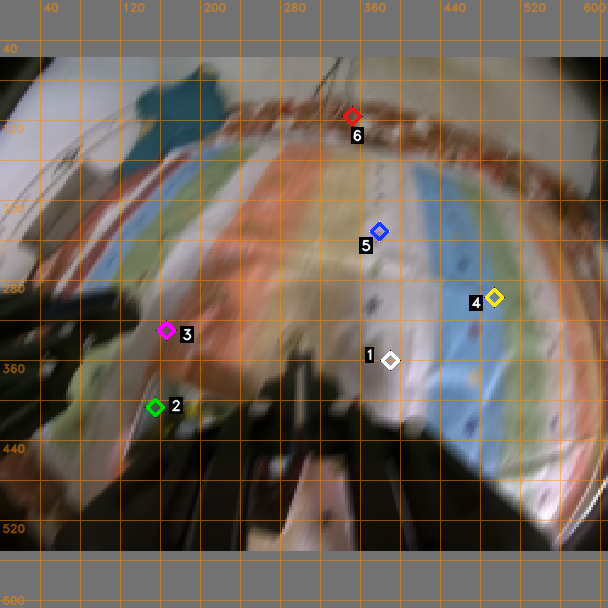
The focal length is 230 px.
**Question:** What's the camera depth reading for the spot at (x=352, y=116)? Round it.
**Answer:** 58 centimeters

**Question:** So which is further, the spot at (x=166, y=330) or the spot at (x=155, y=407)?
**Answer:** The spot at (x=166, y=330)

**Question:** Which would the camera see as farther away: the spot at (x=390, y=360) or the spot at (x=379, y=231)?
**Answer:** The spot at (x=379, y=231)

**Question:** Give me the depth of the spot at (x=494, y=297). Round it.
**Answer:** 26 centimeters

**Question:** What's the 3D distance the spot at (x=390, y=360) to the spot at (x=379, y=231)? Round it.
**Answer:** 19 centimeters

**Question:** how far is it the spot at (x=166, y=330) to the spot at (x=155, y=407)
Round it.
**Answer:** 11 centimeters

